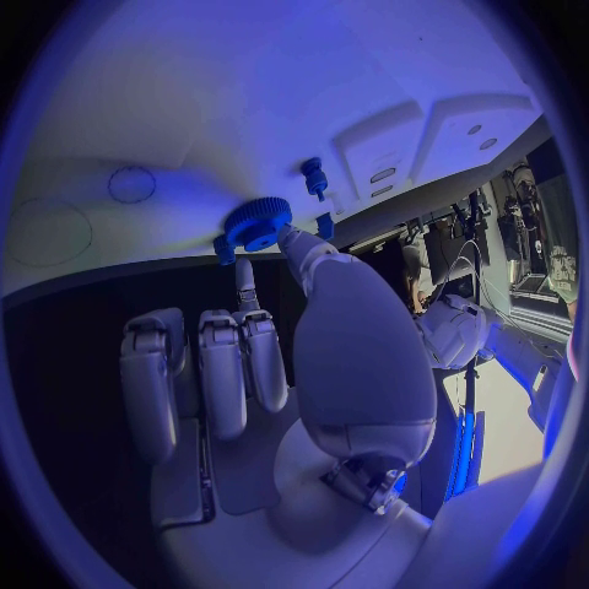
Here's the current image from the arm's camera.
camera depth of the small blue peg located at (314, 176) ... 9 cm
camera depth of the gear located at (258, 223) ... 13 cm
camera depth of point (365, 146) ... 8 cm
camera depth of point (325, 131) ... 7 cm
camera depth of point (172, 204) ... 8 cm
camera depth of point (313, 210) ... 18 cm
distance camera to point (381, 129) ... 7 cm
